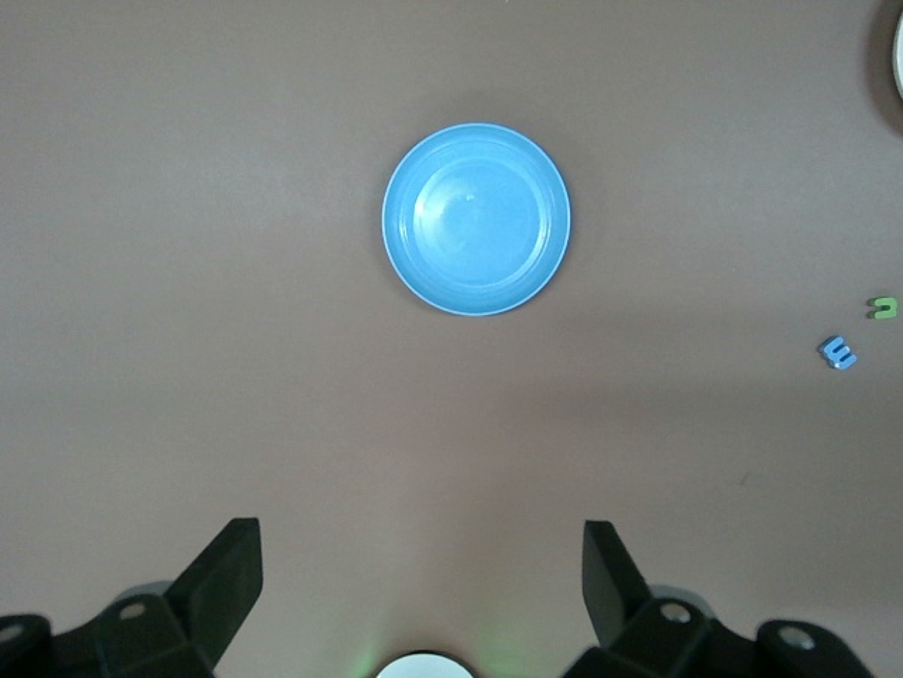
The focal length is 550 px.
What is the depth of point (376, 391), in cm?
63.8
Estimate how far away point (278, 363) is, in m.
0.634
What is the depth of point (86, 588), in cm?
69.1
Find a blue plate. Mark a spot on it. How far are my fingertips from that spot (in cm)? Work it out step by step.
Where the fingertips would meet: pixel (421, 552), depth ≈ 16.4 cm
Blue plate: pixel (474, 208), depth ≈ 59.4 cm
Ahead = object depth − fingertip depth = 59.4 − 16.4 = 43.0 cm
Right of the fingertips ≈ 3.1 cm
Down from the fingertips ≈ -21.1 cm
Distance = √(ahead² + right² + down²) = √(43.0² + 3.1² + (-21.1)²) = 48.0 cm
